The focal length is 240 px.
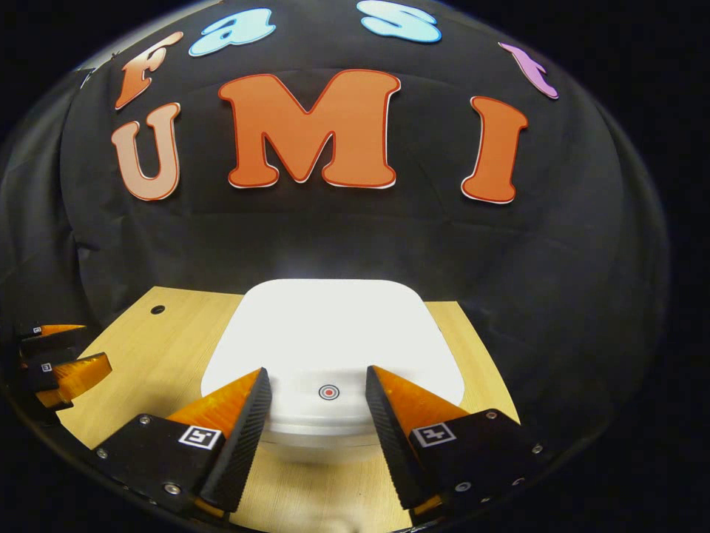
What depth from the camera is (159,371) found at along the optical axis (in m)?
0.351

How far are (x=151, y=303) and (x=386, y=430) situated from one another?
859 millimetres

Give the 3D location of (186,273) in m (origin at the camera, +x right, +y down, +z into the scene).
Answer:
(-0.533, 0.023, 0.614)

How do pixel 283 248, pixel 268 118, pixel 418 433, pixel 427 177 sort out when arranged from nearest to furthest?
pixel 418 433, pixel 268 118, pixel 427 177, pixel 283 248

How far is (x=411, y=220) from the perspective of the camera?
51.0cm

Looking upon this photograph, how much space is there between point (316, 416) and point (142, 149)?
722 mm

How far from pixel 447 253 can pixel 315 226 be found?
1.085 feet

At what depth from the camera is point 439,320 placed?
24.34 inches

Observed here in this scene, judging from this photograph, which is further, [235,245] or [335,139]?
[235,245]

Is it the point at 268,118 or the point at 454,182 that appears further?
the point at 454,182

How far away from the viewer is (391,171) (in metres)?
0.436

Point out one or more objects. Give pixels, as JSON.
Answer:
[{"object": "white plastic bin lid", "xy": [332, 341]}]

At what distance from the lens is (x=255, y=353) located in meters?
0.168

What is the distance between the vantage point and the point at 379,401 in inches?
4.38

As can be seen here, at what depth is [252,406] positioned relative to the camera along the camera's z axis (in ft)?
0.309

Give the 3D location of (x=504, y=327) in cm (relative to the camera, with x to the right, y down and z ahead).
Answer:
(49.4, 21.1, 62.9)

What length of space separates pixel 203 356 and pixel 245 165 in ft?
1.649

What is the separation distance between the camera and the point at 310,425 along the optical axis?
0.401 feet
